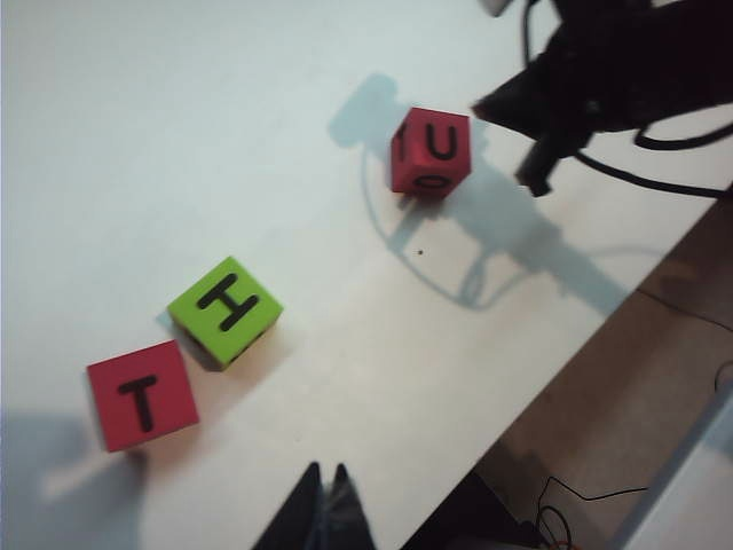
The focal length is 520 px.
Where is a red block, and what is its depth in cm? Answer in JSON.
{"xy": [141, 389], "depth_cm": 30.6}
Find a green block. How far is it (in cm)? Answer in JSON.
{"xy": [227, 308], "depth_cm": 33.3}
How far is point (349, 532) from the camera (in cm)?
7.8
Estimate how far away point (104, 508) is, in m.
0.327
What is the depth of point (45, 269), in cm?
35.4
